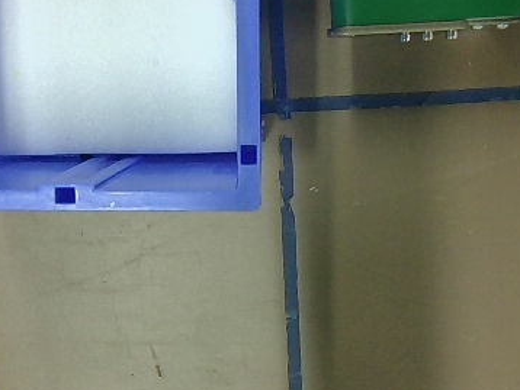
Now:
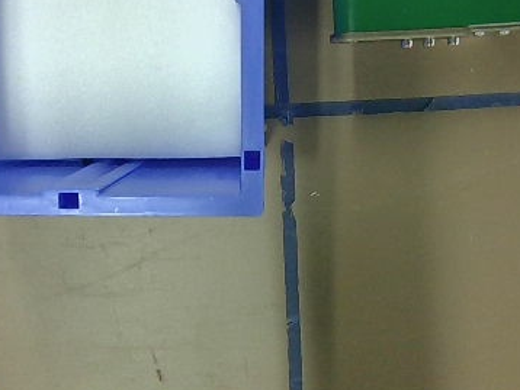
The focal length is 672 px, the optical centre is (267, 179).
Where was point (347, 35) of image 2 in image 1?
[345, 29]
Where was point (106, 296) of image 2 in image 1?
[105, 292]
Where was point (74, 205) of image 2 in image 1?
[71, 199]
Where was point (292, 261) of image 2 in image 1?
[291, 257]
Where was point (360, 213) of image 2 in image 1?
[359, 208]
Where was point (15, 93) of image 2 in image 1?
[12, 89]
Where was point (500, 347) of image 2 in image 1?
[499, 342]
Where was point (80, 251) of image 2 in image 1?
[79, 247]
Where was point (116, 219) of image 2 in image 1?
[115, 215]
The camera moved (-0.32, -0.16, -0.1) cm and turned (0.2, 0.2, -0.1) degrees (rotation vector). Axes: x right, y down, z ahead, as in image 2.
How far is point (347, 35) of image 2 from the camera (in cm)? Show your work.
In image 1: (345, 29)
Lens distortion: small
With the camera's turn undone = (345, 29) rotated by (-0.2, -0.2, 0.1) degrees = (343, 32)
Disparity in x = 343 - 347 = -4 px, too small to triangulate
Depth by eye: about 41.0 cm
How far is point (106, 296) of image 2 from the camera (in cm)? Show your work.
In image 1: (105, 292)
Lens distortion: small
With the camera's turn undone = (105, 292) rotated by (-0.2, -0.2, 0.1) degrees = (102, 294)
Disparity in x = 102 - 106 = -4 px, too small to triangulate
Depth by eye: about 50.3 cm
